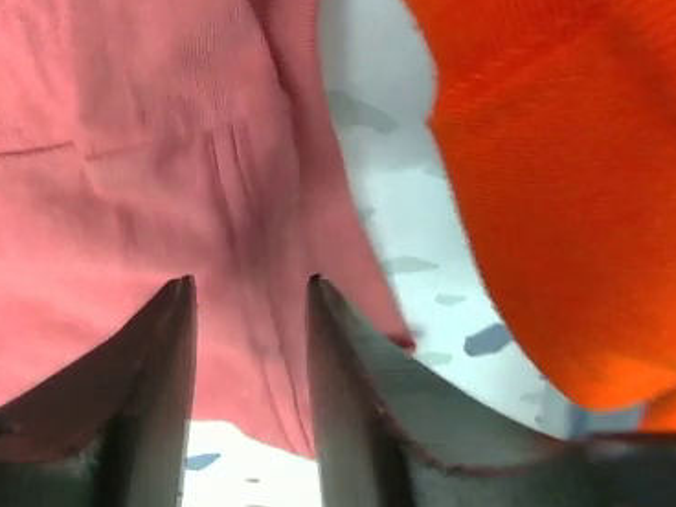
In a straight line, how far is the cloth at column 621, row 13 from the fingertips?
roughly 9.9 cm

